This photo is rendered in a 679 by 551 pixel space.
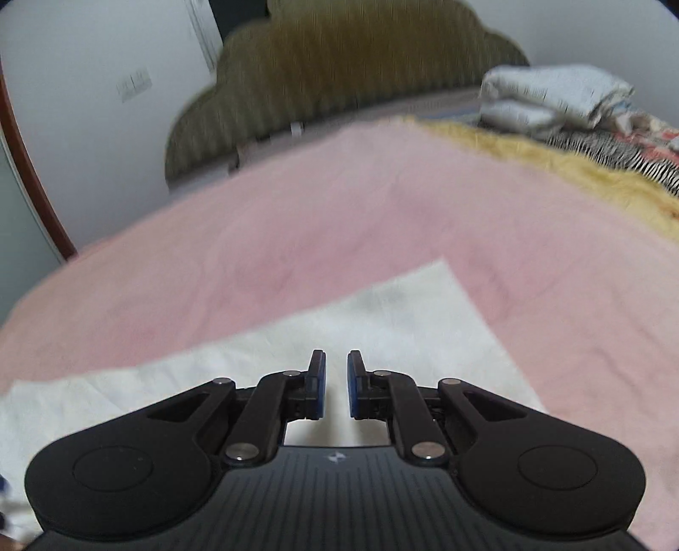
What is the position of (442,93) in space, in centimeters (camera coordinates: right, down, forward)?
(50.0, -96.0, 128.5)

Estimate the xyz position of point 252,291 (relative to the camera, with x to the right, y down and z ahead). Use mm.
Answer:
(-95, 5, 327)

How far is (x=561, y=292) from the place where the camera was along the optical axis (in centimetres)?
20.0

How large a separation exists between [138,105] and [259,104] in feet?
1.98

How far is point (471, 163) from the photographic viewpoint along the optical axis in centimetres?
41.6

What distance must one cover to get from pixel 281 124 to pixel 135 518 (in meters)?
1.46

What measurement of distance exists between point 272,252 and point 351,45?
4.146ft

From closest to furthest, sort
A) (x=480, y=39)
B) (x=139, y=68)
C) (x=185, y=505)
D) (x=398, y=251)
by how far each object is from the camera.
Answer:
1. (x=185, y=505)
2. (x=398, y=251)
3. (x=139, y=68)
4. (x=480, y=39)

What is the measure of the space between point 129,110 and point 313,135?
928 mm

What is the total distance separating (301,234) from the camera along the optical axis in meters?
0.38

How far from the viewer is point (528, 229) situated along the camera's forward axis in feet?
0.88

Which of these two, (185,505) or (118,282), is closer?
(185,505)

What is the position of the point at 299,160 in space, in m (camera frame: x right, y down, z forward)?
(-0.087, -0.264, 0.613)

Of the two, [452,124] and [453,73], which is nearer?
[452,124]

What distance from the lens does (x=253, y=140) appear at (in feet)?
4.14

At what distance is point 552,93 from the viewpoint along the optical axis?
1.533 ft

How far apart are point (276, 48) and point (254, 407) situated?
145.7 cm

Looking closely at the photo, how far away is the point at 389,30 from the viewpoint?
107.0 cm

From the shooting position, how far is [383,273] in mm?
284

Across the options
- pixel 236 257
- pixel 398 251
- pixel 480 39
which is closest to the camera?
pixel 398 251

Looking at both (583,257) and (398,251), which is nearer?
(583,257)

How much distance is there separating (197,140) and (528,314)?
1.46 metres

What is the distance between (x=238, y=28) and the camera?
3.250 feet
